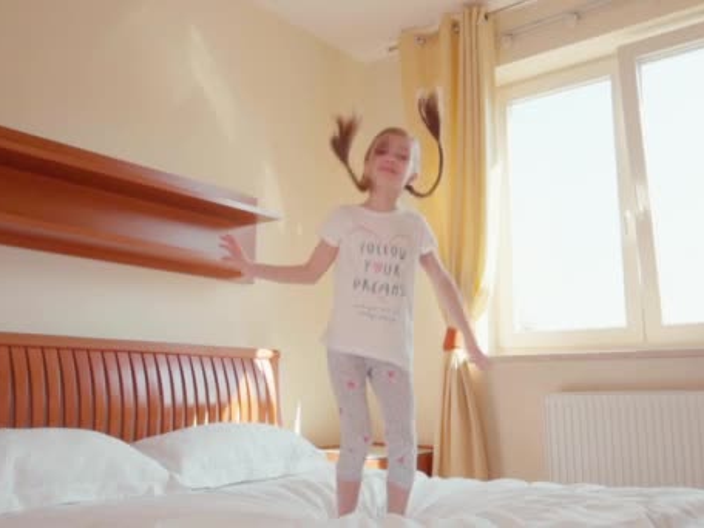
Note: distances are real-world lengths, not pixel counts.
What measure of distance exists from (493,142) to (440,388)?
128 cm

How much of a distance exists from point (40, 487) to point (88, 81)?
1674 mm

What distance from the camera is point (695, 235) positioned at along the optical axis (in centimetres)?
312

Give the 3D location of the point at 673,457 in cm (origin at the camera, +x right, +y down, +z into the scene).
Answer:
(129, 77, 277)

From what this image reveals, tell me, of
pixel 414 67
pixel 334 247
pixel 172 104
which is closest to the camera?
pixel 334 247

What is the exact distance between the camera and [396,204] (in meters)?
1.85

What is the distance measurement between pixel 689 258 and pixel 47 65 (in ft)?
9.28

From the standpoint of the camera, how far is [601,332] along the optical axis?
3.28 meters

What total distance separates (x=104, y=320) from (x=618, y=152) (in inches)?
98.7

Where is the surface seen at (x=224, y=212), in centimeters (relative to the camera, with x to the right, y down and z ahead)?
(-56, -23, 300)

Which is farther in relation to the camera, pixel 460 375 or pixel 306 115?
pixel 306 115

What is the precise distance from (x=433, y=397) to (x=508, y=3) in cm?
208

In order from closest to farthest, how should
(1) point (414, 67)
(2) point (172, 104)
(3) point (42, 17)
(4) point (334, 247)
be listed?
(4) point (334, 247), (3) point (42, 17), (2) point (172, 104), (1) point (414, 67)

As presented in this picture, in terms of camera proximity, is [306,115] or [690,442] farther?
[306,115]

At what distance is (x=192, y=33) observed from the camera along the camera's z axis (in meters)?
3.24

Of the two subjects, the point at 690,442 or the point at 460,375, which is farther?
the point at 460,375

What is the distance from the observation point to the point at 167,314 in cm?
289

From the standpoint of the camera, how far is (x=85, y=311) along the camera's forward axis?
258cm

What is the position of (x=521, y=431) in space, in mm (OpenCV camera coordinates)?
(789, 782, 3220)

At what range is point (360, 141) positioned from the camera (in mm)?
4064

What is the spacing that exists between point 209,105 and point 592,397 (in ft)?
7.17

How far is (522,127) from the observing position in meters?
3.76

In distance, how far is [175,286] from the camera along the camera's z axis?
2942 millimetres
